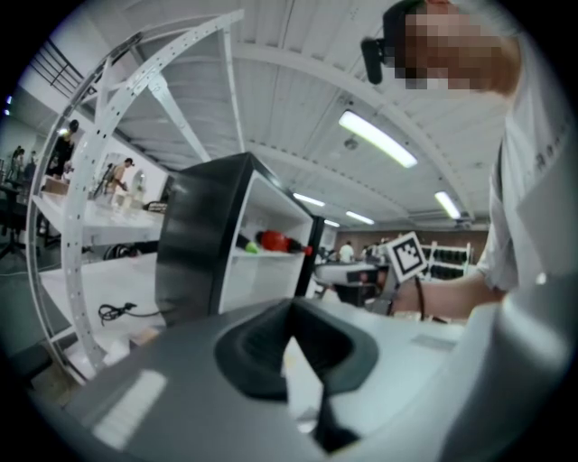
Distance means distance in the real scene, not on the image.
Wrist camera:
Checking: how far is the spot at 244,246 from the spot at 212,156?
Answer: I'd say 5.5 ft.
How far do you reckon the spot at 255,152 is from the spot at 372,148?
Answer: I get 7.6 ft.
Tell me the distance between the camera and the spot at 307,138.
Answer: Roughly 7.0 ft.
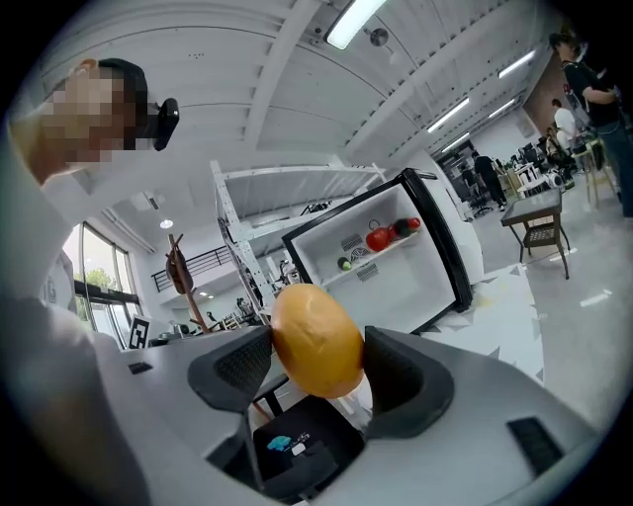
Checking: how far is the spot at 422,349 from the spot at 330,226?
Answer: I'd say 1.4 ft.
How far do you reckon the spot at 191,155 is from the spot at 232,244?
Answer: I get 4.4 ft.
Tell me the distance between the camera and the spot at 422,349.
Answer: Roughly 0.2 ft.
